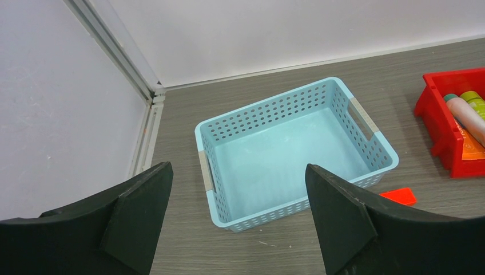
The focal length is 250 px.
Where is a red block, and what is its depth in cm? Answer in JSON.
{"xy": [401, 196], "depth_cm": 38.9}
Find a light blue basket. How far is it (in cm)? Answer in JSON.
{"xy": [295, 130], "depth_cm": 52.2}
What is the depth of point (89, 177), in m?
0.488
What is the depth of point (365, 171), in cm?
44.4
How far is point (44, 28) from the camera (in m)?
0.431
